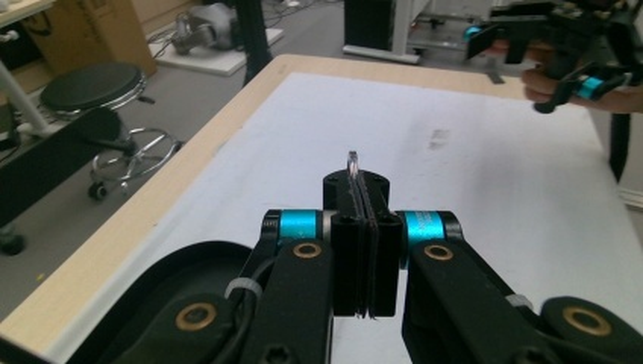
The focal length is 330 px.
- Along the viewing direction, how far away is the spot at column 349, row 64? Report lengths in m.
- Seen from the camera, the spot at column 349, row 64 lies at a depth of 0.697 m.
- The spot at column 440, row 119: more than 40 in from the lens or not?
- no
